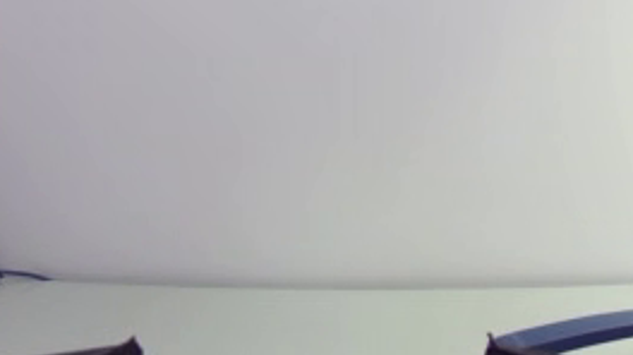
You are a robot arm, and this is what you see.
[INFO] sensor-to-spot at (408, 233) distance: 31.8 inches
[INFO] the spot at (612, 140) observed depth: 31.7 inches
[INFO] camera depth of the spot at (216, 279): 31.4 inches
[INFO] the spot at (101, 49) camera depth: 27.8 inches
[INFO] camera range to the spot at (404, 152): 30.6 inches
[INFO] the spot at (384, 221) depth: 31.5 inches
